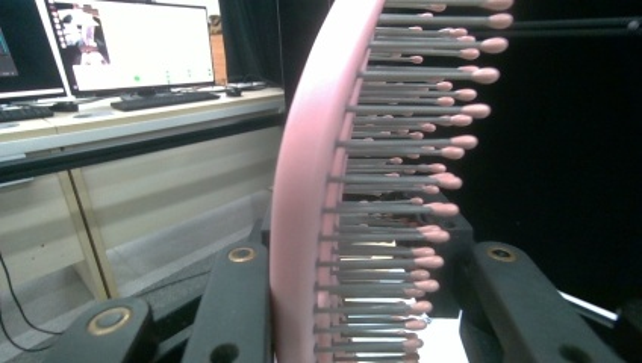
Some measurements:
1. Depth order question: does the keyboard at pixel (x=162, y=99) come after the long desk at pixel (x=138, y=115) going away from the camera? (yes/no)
Yes.
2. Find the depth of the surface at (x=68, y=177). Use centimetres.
Approx. 108 cm.
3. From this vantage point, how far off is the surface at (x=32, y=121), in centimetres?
Approx. 105 cm.
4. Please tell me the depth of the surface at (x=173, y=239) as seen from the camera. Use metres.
Approx. 1.54 m.
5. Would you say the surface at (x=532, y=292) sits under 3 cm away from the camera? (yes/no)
No.
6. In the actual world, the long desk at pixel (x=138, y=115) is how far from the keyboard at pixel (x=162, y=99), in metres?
Approx. 0.27 m.
